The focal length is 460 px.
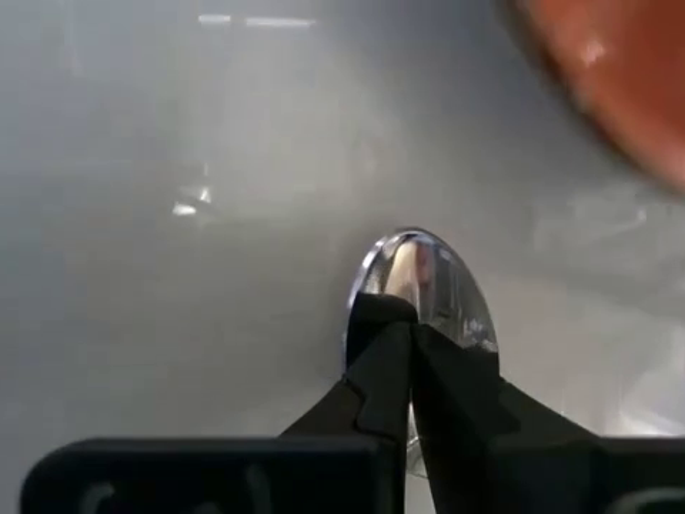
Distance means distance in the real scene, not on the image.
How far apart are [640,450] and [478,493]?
0.029 meters

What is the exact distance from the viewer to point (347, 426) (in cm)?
6.0

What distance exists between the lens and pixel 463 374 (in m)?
0.075

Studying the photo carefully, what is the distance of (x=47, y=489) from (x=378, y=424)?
0.037 meters

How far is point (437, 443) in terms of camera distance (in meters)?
0.076

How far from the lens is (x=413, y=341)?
0.306 feet

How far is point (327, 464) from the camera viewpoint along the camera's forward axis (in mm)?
35

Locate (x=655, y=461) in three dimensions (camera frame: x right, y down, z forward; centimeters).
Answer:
(2.4, 1.6, 3.3)

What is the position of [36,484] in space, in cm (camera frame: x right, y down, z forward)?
(-2.4, 1.8, 3.7)

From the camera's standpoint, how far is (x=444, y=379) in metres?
0.074

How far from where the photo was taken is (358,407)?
6.5 cm

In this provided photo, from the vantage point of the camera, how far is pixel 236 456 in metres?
0.035

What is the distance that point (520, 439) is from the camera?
0.056 metres

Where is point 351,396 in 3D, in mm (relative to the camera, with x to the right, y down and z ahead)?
(1, 21, 68)

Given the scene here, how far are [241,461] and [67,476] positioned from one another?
14 mm
